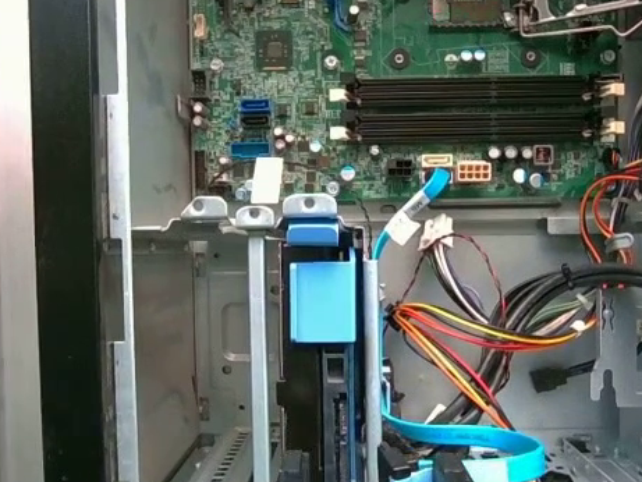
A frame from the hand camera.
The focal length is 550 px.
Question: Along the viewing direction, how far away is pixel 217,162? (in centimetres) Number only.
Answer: 31.9

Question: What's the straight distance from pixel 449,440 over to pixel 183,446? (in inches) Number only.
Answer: 5.4

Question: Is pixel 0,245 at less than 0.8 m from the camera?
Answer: yes

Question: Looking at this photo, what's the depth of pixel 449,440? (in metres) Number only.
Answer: 0.219

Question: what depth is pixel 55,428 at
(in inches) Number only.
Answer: 6.5

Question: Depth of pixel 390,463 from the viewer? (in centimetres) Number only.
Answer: 15.9

